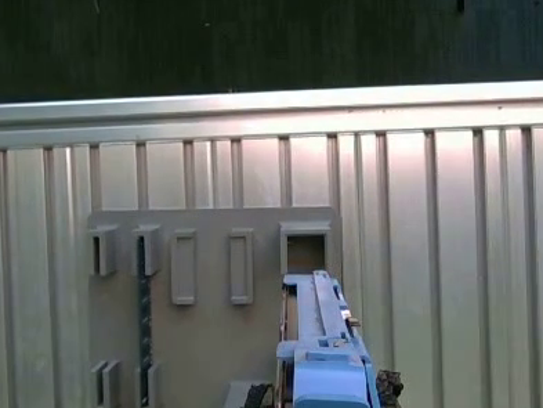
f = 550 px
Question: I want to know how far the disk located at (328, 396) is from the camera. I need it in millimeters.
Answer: ~124 mm.

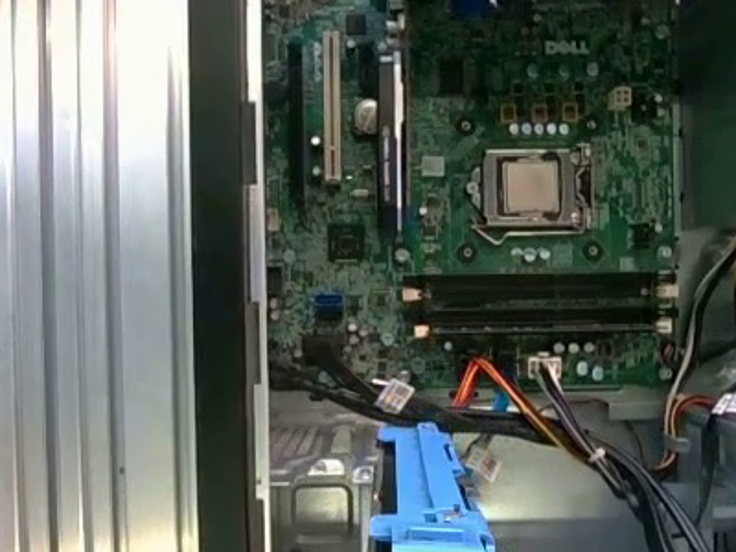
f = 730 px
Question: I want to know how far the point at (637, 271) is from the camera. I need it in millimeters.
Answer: ~426 mm.

